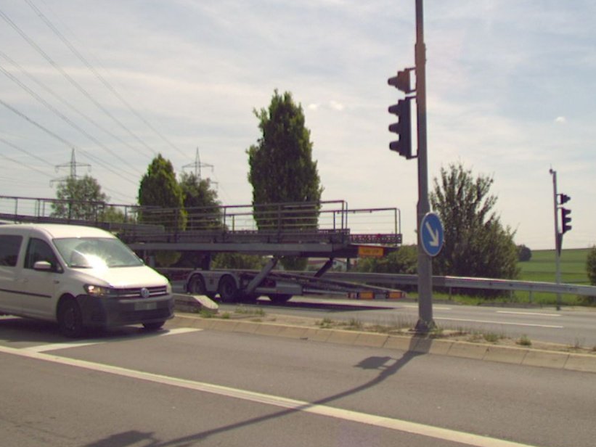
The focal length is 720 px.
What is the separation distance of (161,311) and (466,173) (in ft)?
69.1

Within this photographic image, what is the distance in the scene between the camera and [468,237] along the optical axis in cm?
2840

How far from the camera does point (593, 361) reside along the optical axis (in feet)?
26.0

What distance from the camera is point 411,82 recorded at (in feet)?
33.8

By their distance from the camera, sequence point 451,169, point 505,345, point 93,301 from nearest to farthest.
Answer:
point 505,345 → point 93,301 → point 451,169

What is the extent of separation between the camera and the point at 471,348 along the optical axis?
896cm

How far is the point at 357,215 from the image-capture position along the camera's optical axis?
58.7ft

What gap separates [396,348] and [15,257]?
6861mm

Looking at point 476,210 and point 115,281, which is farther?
point 476,210

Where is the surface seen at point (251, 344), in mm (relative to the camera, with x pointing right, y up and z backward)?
(-664, -1698, -10479)

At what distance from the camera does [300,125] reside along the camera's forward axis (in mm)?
35045

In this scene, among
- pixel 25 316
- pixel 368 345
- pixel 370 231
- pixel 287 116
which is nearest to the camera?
pixel 368 345

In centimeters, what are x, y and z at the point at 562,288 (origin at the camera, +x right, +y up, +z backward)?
(881, -210, -2386)

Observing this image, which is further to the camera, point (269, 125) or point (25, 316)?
point (269, 125)

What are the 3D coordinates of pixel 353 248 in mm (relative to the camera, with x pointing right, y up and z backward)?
(1404, -606, -18053)

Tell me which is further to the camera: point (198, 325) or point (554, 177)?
point (554, 177)

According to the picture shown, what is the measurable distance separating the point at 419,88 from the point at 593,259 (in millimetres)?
35033

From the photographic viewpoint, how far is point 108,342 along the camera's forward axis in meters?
10.8

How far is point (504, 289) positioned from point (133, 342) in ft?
52.7

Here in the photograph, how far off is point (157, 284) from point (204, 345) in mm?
1978

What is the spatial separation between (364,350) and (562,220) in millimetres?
16714

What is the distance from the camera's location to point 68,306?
1147 cm

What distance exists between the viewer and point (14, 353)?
9886 mm
